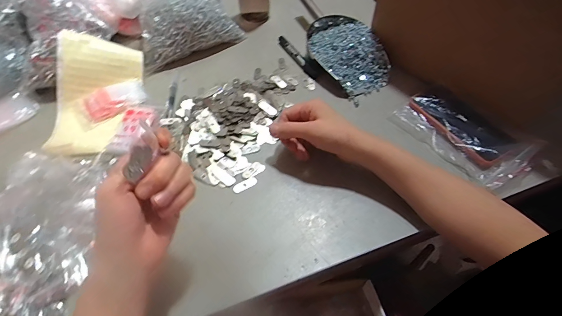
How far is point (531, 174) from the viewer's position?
0.47m

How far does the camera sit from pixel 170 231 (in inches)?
12.29

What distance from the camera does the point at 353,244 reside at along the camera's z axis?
0.41 m

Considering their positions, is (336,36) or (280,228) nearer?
(280,228)

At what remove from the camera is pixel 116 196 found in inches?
11.39

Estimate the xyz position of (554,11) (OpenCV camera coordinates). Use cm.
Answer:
(32.4, -17.3, 39.2)

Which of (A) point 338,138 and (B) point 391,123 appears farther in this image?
(B) point 391,123

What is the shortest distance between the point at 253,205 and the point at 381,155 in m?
0.18

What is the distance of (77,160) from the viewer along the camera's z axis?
48.1 cm

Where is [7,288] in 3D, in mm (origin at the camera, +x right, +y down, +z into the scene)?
(-304, 145, 368)

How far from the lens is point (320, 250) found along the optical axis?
1.340 feet

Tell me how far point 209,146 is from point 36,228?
0.24 metres

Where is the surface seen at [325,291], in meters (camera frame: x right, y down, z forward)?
(0.076, 0.228, 0.564)

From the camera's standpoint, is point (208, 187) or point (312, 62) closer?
point (208, 187)

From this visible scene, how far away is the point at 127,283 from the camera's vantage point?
0.957ft

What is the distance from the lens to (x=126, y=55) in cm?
59.1

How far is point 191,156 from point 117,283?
0.757 feet

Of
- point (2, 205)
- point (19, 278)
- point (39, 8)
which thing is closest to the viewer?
point (19, 278)

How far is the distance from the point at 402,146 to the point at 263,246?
0.27m

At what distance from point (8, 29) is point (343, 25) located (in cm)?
60.9

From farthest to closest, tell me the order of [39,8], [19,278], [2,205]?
[39,8] > [2,205] > [19,278]

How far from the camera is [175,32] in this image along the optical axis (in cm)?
58.9

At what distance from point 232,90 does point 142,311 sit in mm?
378
